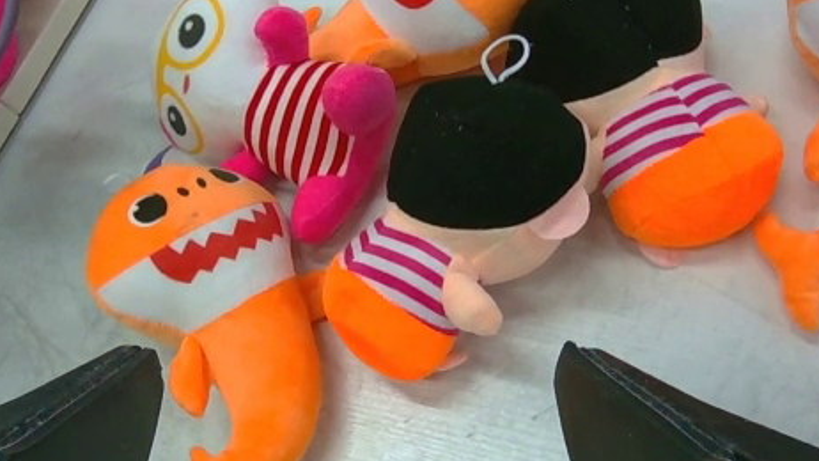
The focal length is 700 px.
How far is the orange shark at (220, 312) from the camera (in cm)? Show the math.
Physical size ≈ 18.9 cm
Endpoints: (146, 174), (298, 458)
Apparent size = √((298 − 146)² + (458 − 174)²) = 322 px
Depth = focal length × physical size ÷ apparent size = 700 × 18.9 ÷ 322 = 41.1 cm
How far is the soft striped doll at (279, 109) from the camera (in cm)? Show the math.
Physical size ≈ 16.5 cm
Endpoints: (166, 26), (372, 178)
Apparent size = √((372 − 166)² + (178 − 26)²) = 256 px
Depth = focal length × physical size ÷ apparent size = 700 × 16.5 ÷ 256 = 45.1 cm
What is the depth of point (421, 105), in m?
0.364
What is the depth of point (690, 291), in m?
0.378
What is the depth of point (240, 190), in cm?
42.0
